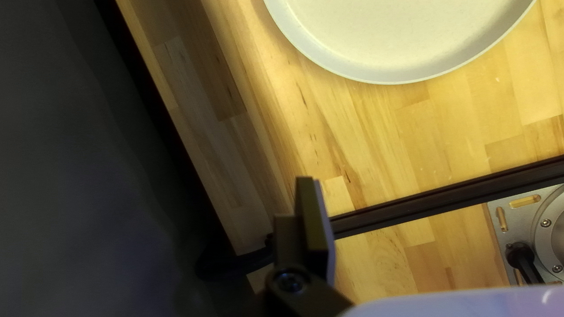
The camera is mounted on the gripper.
The camera's distance to point <45, 197> comes out to 438 mm.
The image puts point <534, 158> at a depth of 457 mm.
Measured from the camera, the closer of point <258, 50> and point <315, 294> is point <315, 294>.
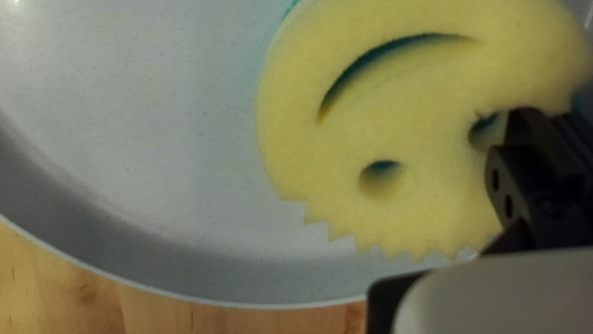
The camera's distance to point <512, 265> comes out to 75 mm.
The image puts point <246, 199> at a depth of 210 mm.
Measured from the camera, the closer of point <536, 139> and point <56, 233> is point <536, 139>.
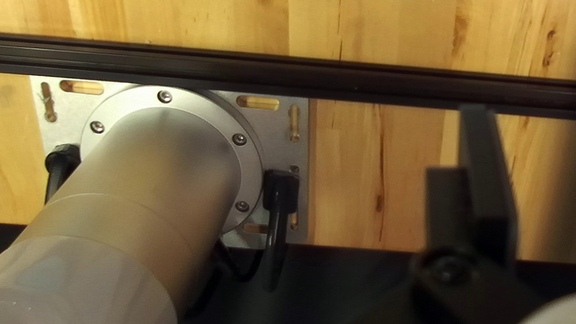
The camera's distance to point <285, 191> comes out to 504 mm.
The image puts point <76, 182> at a depth of 409 mm.
Measured from the camera, the closer of point <574, 89> and point <245, 300> is point <574, 89>.
